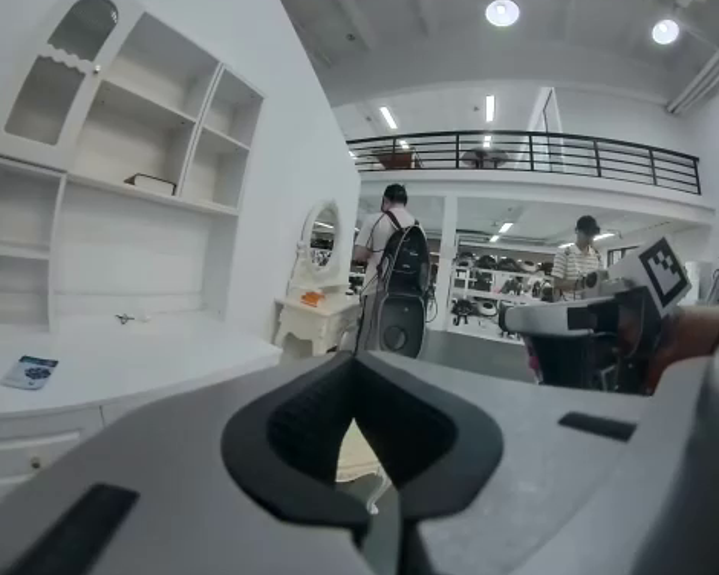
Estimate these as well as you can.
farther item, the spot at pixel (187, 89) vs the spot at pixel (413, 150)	the spot at pixel (413, 150)
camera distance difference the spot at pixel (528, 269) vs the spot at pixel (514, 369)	3.0 ft
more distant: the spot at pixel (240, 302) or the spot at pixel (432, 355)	the spot at pixel (432, 355)
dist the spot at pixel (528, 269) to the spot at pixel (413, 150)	10.5 ft
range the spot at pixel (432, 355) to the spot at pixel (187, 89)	11.2 ft
